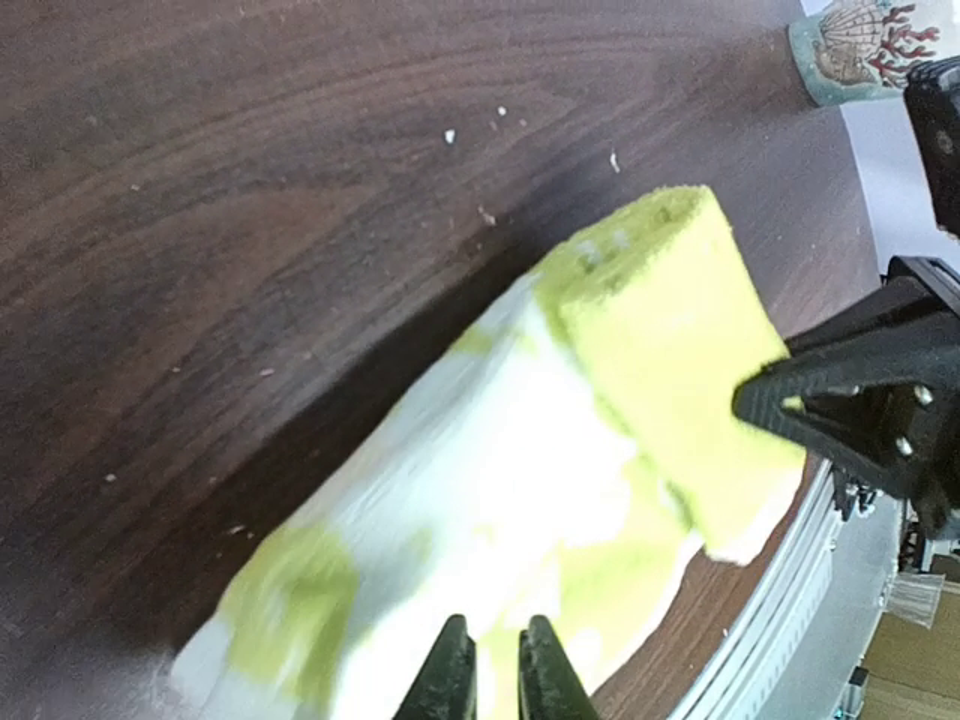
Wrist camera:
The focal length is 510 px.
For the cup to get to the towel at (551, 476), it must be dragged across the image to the left.
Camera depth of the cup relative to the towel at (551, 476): farther.
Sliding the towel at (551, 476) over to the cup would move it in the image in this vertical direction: up.
